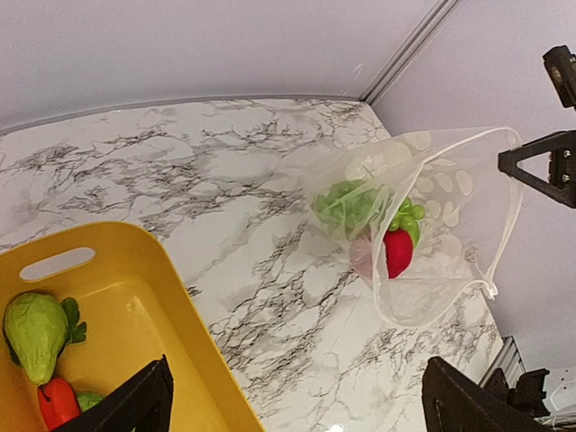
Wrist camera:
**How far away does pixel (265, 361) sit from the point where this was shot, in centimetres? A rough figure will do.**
About 34 centimeters from the camera.

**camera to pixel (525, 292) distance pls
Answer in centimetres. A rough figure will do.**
54 centimeters.

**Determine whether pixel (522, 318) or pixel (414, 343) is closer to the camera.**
Pixel (414, 343) sits closer.

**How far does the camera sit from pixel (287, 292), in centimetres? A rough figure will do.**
I'd estimate 40 centimeters.

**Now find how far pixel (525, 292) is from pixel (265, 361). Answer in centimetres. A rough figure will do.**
Roughly 59 centimeters in a straight line.

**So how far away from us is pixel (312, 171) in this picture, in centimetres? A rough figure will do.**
Roughly 53 centimeters from the viewpoint.

